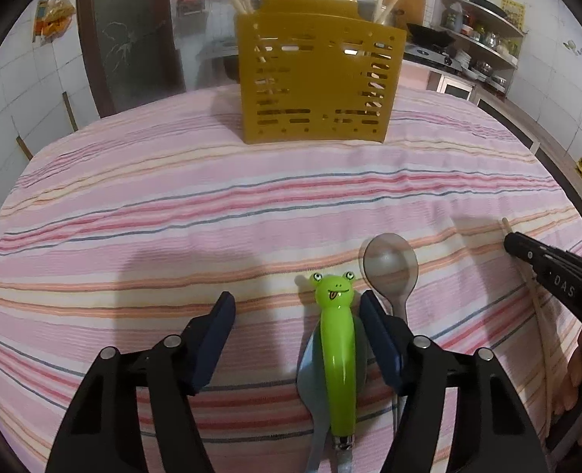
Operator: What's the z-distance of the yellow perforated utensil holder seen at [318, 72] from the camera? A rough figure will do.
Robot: About 17 centimetres.
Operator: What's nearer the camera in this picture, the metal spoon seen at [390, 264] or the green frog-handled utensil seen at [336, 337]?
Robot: The closer one is the green frog-handled utensil.
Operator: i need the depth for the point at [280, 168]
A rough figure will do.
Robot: The point at [280, 168] sits about 19 centimetres away.
